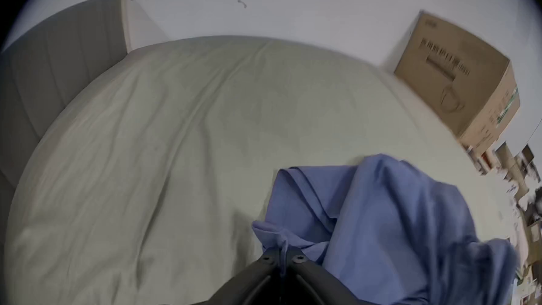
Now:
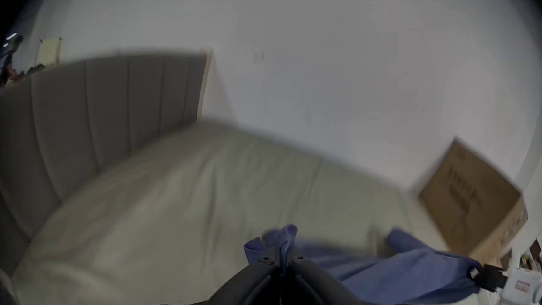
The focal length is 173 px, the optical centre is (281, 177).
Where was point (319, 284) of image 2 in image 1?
on the gripper
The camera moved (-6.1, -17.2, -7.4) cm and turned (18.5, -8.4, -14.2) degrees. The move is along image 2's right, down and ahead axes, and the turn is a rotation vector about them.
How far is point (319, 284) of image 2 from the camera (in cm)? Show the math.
In image 1: it moves with the camera, so can't triangulate
Depth ≈ 6.5 cm
